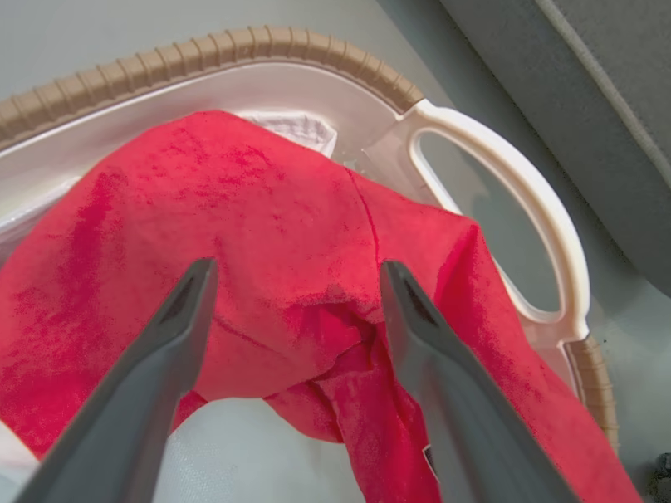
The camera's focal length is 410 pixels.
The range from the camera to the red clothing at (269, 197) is 5.4 inches.
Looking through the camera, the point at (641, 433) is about 15.7 inches away.
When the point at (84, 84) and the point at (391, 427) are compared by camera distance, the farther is the point at (391, 427).
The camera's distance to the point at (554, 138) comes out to 14.2 inches.
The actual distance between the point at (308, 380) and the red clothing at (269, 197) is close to 3.3 inches.
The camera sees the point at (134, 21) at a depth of 10.9 inches.
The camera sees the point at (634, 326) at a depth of 16.8 inches.
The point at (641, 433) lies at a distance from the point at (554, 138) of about 11.3 inches.
